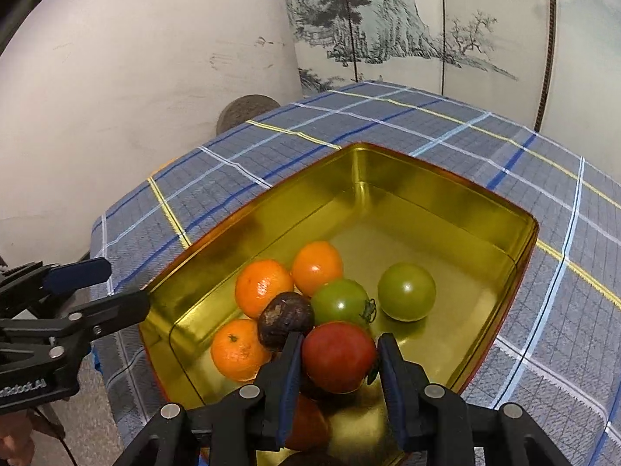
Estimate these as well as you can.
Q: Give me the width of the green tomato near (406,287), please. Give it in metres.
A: A grasp on the green tomato near (406,287) requires a jaw opening of about 0.035 m.
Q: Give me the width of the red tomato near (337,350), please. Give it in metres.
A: A grasp on the red tomato near (337,350) requires a jaw opening of about 0.029 m.
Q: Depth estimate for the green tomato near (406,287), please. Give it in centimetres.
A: The green tomato near (406,287) lies at roughly 14.9 cm from the camera.
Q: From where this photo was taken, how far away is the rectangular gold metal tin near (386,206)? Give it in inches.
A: The range from the camera to the rectangular gold metal tin near (386,206) is 9.3 in.
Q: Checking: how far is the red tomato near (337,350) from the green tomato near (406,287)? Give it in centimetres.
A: The green tomato near (406,287) lies at a distance from the red tomato near (337,350) of about 6.5 cm.
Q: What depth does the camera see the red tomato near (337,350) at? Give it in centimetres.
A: Measured from the camera, the red tomato near (337,350) is 10.1 cm away.
